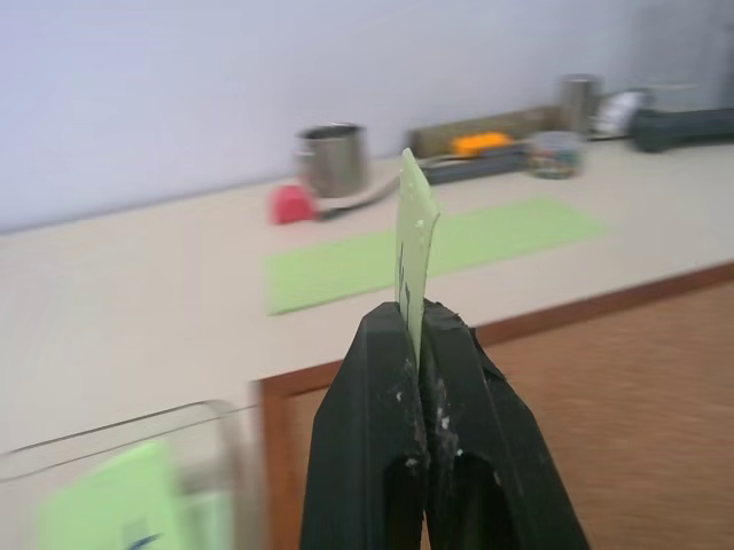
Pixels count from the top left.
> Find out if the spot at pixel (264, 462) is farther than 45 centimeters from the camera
no
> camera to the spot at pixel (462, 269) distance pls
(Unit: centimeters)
about 38 centimeters
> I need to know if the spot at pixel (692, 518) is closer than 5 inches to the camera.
no
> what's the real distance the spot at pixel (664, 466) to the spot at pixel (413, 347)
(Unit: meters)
about 0.19 meters
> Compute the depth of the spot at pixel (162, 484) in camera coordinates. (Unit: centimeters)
about 18 centimeters
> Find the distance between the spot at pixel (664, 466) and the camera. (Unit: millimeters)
about 199 millimeters
